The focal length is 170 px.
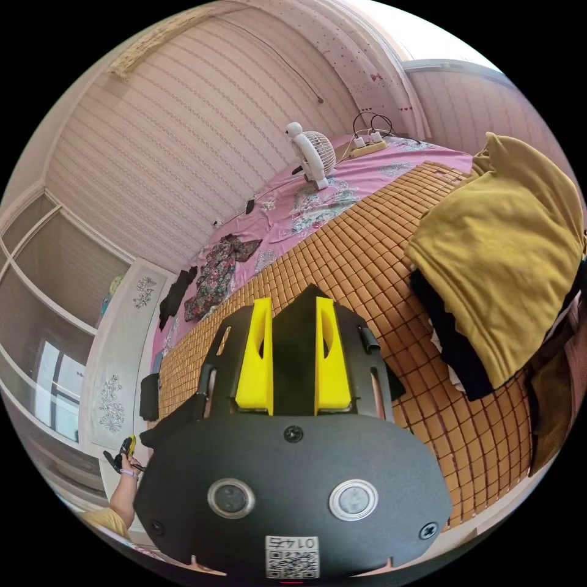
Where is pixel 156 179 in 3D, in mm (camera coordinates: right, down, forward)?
(-1143, -1002, 967)

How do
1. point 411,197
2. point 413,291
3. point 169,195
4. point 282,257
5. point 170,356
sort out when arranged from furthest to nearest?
point 169,195 > point 170,356 > point 282,257 > point 411,197 > point 413,291

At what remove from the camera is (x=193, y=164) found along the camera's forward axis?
3.255 ft

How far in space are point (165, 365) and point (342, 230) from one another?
1.177 meters

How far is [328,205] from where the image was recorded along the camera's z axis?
561 mm

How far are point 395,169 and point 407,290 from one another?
0.496 m

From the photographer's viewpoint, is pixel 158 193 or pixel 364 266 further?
pixel 158 193

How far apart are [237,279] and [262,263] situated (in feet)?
0.468

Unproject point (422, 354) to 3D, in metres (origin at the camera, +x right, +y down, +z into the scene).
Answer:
(0.203, 0.088, 0.213)

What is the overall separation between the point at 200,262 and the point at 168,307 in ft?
1.472

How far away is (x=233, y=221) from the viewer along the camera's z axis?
4.021 ft

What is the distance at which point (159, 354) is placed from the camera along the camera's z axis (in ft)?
3.212

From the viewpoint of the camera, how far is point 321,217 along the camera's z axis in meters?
0.552

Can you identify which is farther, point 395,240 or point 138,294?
point 138,294

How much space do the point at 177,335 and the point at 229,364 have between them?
1097 mm

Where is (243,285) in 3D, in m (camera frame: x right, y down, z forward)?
(-0.186, -0.049, 0.646)

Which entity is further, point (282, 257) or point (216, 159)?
point (216, 159)

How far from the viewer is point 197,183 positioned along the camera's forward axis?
44.33 inches

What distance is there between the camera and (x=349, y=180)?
56.6 centimetres

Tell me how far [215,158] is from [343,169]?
41.82 inches

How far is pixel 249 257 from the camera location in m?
0.722

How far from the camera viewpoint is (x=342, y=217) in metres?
0.480

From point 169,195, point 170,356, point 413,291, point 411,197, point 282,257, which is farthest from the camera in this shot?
point 169,195
